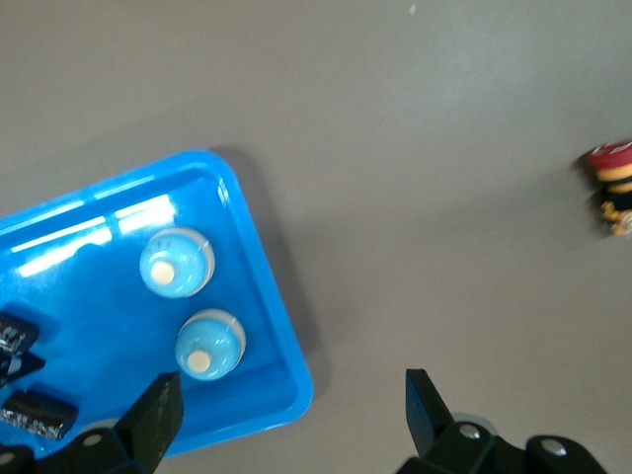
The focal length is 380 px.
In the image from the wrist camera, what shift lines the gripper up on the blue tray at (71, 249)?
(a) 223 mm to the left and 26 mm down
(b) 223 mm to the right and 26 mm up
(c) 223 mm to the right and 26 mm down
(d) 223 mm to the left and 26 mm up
d
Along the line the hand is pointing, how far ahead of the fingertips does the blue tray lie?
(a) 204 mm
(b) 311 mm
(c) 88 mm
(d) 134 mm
a
